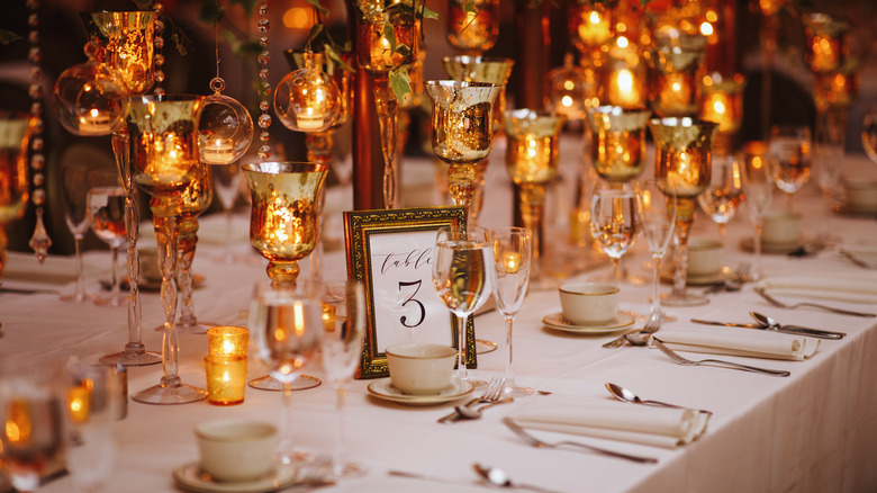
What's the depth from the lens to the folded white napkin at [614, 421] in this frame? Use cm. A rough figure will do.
173
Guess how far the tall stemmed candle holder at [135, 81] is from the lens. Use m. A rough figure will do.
2.04
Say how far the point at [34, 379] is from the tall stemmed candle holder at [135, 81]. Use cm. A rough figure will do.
70
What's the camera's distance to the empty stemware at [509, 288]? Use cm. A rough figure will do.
187
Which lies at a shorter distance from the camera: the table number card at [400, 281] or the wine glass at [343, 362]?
wine glass
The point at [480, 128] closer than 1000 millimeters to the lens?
No
